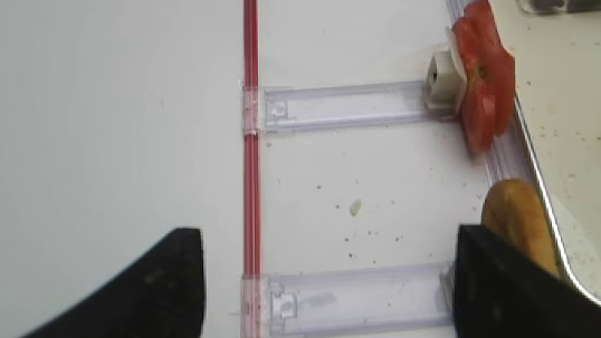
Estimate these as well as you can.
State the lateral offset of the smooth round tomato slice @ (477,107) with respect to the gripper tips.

right by 3.8 inches

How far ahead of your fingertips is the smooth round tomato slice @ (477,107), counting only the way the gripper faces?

8.8 inches

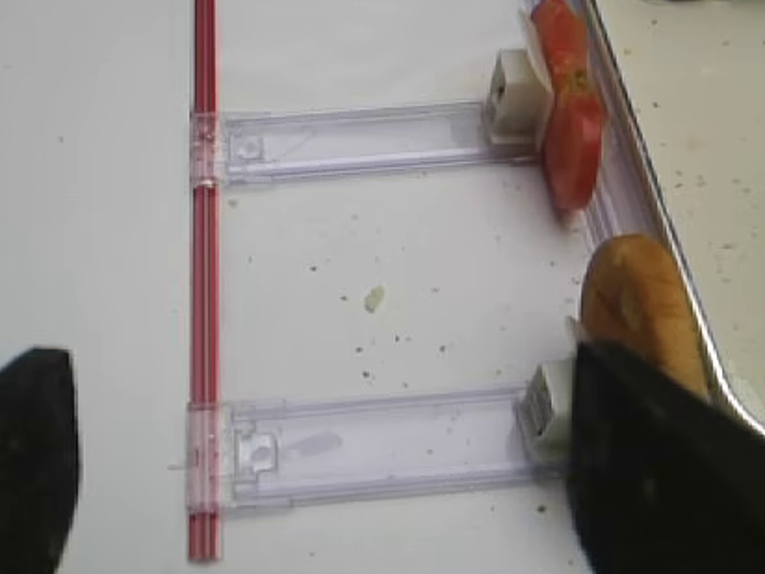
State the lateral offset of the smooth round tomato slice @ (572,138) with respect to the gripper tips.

right by 3.9 inches

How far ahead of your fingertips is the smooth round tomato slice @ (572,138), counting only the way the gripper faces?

9.2 inches

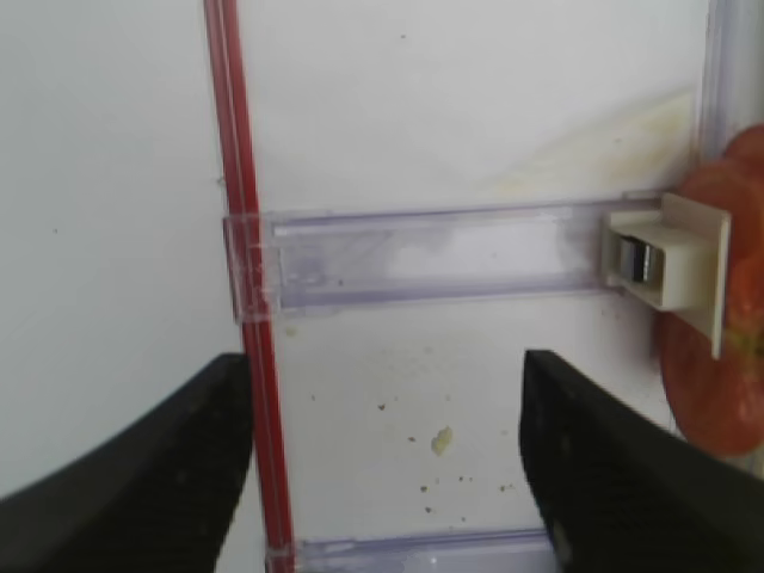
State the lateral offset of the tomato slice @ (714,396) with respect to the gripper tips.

right by 4.0 inches

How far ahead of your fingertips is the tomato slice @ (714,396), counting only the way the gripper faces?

2.0 inches

